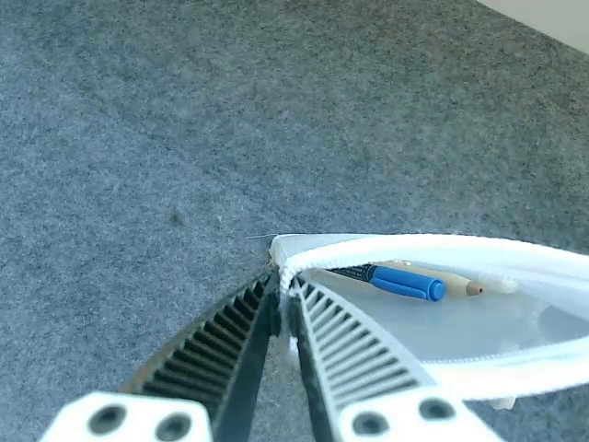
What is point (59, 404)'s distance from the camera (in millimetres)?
273

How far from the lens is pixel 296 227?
320mm

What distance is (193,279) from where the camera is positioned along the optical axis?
303 millimetres

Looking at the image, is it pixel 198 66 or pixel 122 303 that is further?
pixel 198 66

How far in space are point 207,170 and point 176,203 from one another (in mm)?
37

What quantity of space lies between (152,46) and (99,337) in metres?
0.248

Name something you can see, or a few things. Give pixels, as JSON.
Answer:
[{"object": "pouch", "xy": [479, 322]}]

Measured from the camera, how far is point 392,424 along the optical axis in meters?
0.075

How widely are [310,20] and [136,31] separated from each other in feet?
0.514

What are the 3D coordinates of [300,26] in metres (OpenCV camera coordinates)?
(0.007, -0.190, 0.383)

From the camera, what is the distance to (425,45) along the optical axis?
0.386m

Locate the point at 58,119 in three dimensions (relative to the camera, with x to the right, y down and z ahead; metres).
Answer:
(-0.190, -0.092, 0.336)

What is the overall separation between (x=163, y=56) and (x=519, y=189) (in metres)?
0.323

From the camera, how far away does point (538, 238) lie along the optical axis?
13.08 inches

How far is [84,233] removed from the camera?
308mm

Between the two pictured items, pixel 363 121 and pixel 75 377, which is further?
pixel 363 121

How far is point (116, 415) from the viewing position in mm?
75

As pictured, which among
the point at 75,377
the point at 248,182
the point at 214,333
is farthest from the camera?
the point at 248,182
